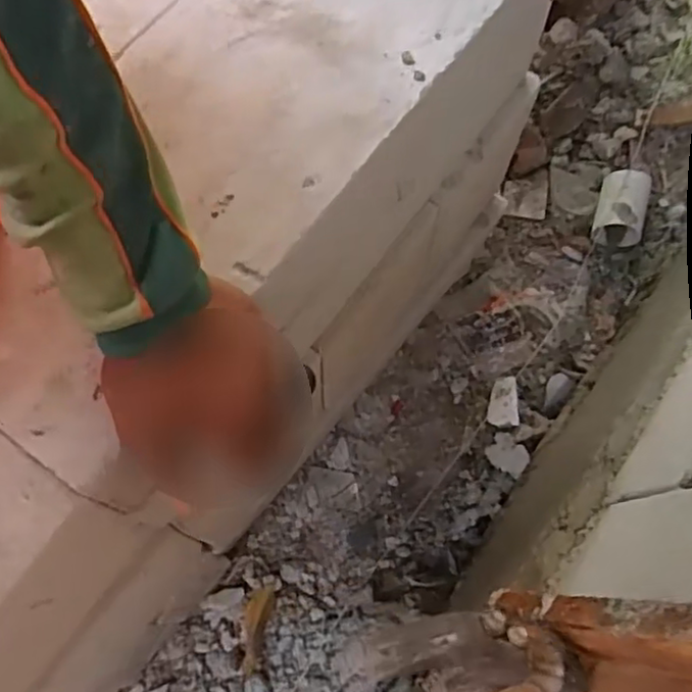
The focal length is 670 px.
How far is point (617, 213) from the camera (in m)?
1.054
